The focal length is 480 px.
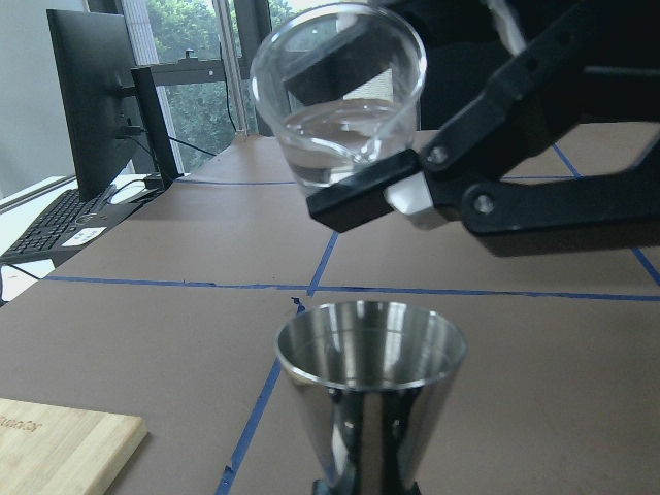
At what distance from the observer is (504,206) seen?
118 mm

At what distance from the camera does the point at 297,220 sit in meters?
0.797

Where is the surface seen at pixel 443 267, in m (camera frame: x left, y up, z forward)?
(-0.145, -0.022, 0.614)

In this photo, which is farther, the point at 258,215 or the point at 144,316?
the point at 258,215

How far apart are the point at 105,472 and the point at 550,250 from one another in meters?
0.364

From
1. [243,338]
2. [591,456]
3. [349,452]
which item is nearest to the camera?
[349,452]

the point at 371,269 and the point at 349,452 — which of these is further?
the point at 371,269

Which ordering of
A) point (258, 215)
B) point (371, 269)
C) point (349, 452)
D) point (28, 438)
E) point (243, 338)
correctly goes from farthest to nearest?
point (258, 215), point (371, 269), point (243, 338), point (28, 438), point (349, 452)

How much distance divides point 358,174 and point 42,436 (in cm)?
38.7

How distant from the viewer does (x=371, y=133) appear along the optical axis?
139 millimetres

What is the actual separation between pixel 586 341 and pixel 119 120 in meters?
0.979

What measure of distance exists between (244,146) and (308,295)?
2.606ft

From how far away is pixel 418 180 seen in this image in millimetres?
135

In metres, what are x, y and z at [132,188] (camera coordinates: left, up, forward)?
(0.542, 0.170, 1.312)

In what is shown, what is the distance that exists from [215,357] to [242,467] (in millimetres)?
145

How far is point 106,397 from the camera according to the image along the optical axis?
45.1 centimetres

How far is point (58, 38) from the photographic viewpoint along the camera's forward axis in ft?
2.524

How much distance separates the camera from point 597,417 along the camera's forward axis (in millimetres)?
380

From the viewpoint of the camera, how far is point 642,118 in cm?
11.7

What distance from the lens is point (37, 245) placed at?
3.284ft

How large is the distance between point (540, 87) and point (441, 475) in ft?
1.005

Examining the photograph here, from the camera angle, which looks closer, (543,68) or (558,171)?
(543,68)

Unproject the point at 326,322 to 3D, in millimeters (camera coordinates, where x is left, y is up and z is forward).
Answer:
(2, -31, 206)
